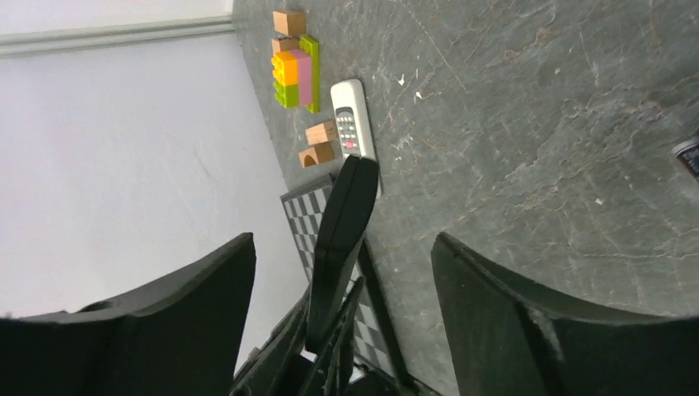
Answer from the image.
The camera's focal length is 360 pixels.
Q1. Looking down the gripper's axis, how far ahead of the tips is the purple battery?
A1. around 2.8 cm

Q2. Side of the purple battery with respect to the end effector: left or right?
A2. right

